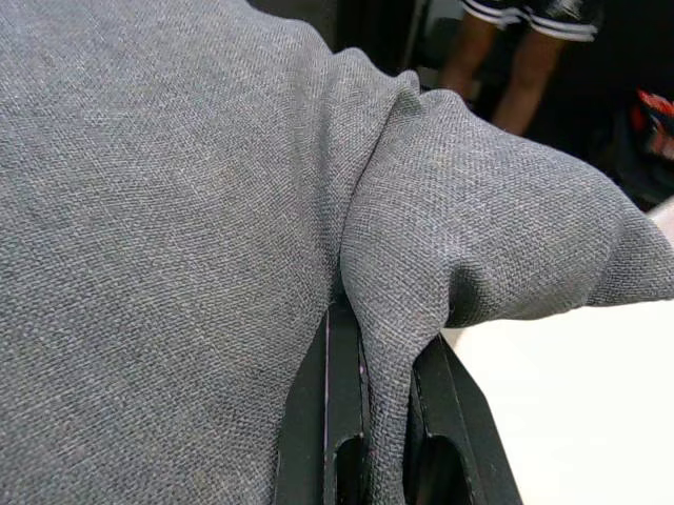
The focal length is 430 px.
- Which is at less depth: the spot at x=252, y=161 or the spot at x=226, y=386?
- The spot at x=226, y=386.
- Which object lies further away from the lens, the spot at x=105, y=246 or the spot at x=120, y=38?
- The spot at x=120, y=38.
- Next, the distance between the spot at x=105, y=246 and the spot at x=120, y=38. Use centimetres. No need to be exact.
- Roughly 7 centimeters.
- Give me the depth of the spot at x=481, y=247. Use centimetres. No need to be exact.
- Roughly 8 centimeters.
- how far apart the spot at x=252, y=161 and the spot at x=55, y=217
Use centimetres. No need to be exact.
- Roughly 5 centimeters.
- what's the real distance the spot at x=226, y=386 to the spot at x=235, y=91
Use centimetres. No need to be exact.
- Roughly 8 centimeters.
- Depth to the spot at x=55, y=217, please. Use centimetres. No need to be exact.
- Roughly 8 centimeters.
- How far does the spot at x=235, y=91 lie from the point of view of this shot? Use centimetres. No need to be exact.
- Roughly 12 centimeters.
